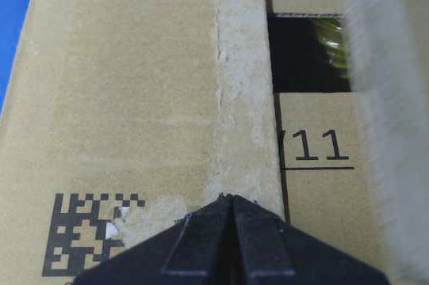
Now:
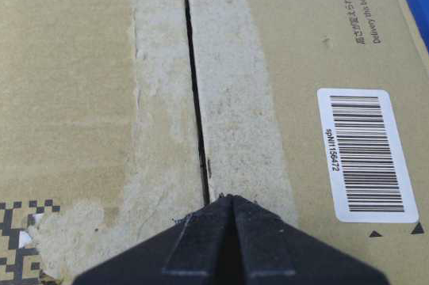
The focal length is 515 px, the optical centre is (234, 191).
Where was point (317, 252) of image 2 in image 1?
on the gripper
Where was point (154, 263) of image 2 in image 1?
on the gripper
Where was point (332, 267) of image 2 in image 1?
on the gripper
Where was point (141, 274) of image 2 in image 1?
on the gripper
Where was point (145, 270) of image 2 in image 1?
on the gripper
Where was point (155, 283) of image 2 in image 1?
on the gripper
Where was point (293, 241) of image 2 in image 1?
on the gripper
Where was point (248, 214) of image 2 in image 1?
on the gripper
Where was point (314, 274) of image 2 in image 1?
on the gripper
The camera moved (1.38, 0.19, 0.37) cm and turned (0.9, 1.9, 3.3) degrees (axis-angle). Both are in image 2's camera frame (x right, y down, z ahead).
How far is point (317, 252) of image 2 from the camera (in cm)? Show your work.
Same point in image 1: it moves with the camera, so can't triangulate
Estimated depth ≈ 10.7 cm
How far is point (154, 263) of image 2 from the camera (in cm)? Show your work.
Same point in image 1: it moves with the camera, so can't triangulate
Estimated depth ≈ 10.2 cm
